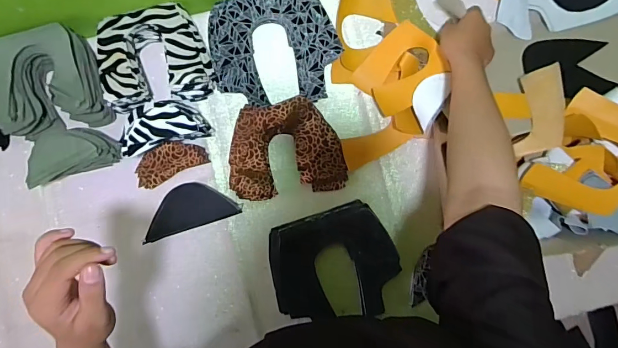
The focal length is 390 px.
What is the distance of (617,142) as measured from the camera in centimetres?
50.7

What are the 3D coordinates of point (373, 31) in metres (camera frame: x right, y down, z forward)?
(0.104, -0.231, 0.630)

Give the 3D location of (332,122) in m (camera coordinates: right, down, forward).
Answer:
(0.038, -0.084, 0.636)

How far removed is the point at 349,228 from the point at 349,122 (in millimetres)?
172

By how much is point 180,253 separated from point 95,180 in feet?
0.601

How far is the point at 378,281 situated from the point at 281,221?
0.179 metres

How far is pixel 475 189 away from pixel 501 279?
108 millimetres

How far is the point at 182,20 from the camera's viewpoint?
1.890 ft

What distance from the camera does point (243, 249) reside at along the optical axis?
2.061 ft

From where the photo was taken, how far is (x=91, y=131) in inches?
23.38

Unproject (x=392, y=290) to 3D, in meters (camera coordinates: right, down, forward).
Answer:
(0.132, 0.185, 0.618)

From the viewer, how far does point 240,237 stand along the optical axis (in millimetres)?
628

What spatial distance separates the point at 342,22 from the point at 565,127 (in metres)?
0.358

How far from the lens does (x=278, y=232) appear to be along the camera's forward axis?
1.958ft

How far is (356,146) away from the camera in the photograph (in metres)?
0.610

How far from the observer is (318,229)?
594 millimetres

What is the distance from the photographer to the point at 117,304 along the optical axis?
24.33 inches

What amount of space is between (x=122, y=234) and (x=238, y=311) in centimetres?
22.2
